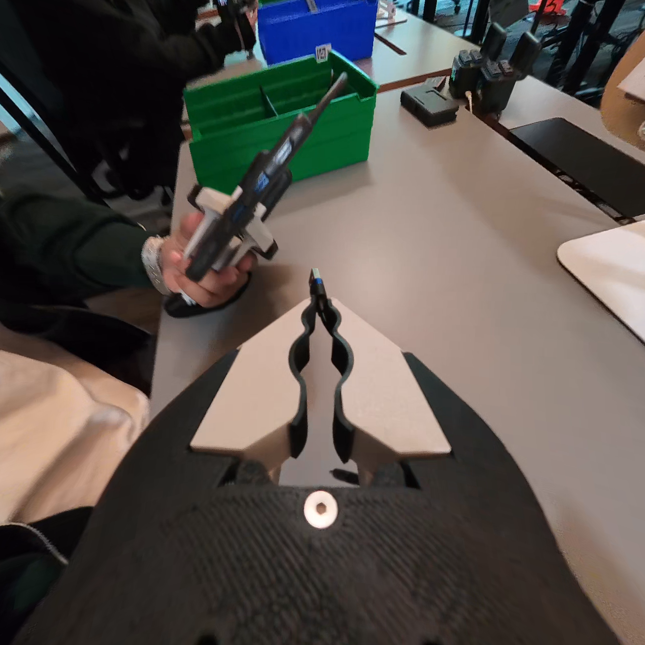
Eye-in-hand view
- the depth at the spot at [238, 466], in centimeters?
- Somewhere near 6.1 centimeters.
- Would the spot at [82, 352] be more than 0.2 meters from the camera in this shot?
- Yes.
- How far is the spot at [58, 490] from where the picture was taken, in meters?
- Close to 0.245 meters.
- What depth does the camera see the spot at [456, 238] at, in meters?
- The spot at [456, 238] sits about 0.353 meters away.
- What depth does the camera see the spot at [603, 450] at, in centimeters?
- It's roughly 21.2 centimeters from the lens.
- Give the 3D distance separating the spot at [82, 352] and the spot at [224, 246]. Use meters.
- approx 0.344 meters
